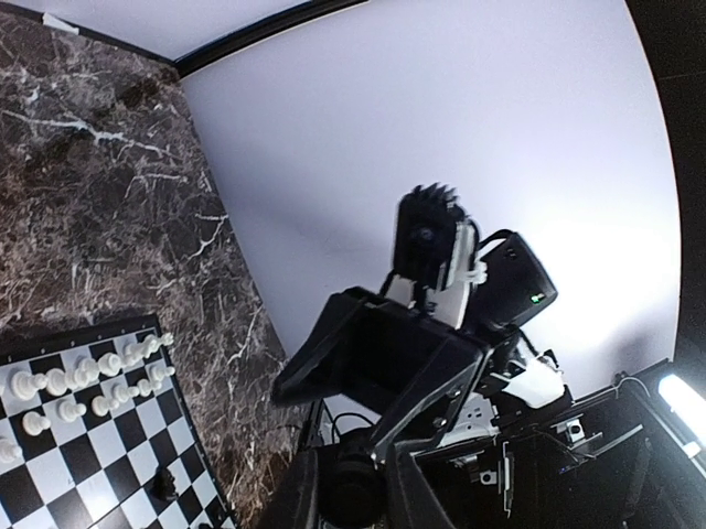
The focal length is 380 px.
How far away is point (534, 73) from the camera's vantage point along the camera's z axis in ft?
1.992

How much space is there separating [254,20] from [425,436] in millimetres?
717

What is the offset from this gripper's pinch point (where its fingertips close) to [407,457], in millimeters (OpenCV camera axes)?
(13, -7, -9)

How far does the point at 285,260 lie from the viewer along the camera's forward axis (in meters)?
0.741

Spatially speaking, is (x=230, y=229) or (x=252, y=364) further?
(x=230, y=229)

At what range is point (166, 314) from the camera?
401 mm

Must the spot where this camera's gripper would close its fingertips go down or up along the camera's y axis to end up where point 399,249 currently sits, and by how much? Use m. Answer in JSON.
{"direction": "up", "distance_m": 0.063}

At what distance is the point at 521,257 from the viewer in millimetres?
251

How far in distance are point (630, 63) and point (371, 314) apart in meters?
0.835

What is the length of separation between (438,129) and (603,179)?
0.371m

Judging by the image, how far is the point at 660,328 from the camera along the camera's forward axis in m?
0.711

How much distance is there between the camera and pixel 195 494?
311 mm

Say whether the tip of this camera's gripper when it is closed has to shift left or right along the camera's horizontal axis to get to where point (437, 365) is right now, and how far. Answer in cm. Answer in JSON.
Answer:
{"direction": "right", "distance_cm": 4.5}

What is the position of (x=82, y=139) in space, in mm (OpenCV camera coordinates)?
(-278, -135, 322)

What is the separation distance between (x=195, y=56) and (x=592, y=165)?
0.820 metres

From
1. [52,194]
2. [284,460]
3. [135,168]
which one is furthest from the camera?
[284,460]

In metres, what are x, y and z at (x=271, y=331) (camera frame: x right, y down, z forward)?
(-0.132, 0.120, 0.686)

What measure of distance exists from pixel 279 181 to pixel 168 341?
1.455 ft

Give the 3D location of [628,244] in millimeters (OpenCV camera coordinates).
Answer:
(626, -48, 671)

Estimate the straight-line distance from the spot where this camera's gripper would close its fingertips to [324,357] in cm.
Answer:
12.0

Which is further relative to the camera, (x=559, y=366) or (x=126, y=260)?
(x=559, y=366)

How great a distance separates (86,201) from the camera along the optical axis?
1.033 feet

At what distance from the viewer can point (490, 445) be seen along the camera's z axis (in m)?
0.816

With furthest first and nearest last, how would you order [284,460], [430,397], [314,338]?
[284,460]
[314,338]
[430,397]

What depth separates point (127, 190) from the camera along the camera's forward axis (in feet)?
1.271

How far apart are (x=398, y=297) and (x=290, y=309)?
0.550 metres

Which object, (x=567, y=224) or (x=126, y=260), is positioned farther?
(x=567, y=224)
